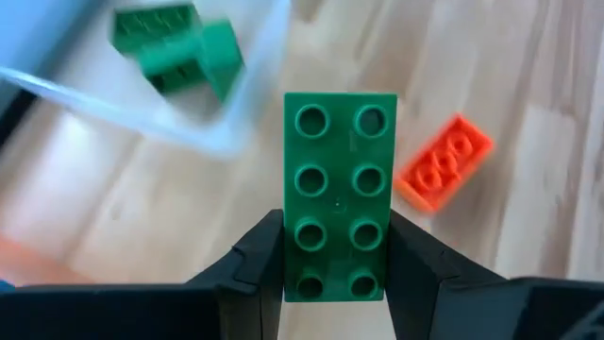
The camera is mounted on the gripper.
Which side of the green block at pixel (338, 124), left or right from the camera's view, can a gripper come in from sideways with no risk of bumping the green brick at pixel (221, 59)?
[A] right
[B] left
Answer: [A]
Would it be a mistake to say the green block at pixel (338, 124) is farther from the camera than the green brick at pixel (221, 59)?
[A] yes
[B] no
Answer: [A]
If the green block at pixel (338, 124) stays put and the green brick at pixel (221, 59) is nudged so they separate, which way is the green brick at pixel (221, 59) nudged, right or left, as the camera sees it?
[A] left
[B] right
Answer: [A]
